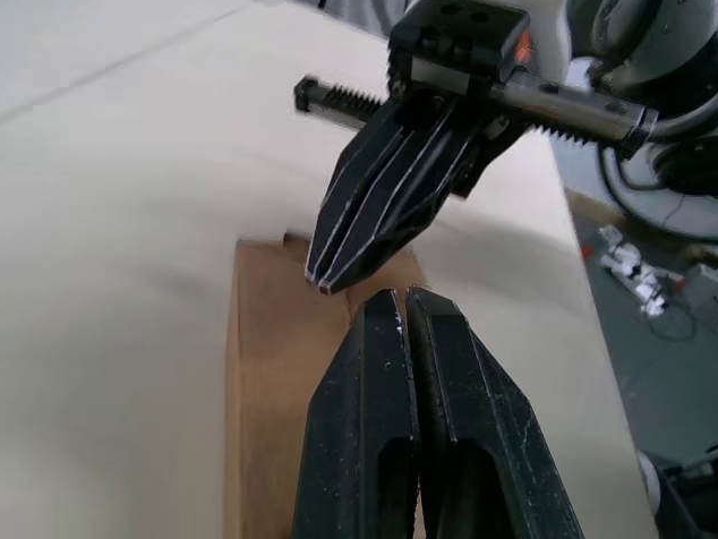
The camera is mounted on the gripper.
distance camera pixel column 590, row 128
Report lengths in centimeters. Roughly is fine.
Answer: Around 13 cm
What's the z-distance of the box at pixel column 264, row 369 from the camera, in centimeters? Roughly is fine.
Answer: Around 12 cm
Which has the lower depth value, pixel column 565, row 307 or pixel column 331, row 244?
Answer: Pixel column 331, row 244
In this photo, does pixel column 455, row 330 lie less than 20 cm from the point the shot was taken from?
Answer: Yes
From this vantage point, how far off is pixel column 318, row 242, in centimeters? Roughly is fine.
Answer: Around 12 cm
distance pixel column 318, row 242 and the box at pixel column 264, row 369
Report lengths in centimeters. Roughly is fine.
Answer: Around 4 cm
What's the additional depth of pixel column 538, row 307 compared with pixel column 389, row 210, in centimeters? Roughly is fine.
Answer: Around 16 cm
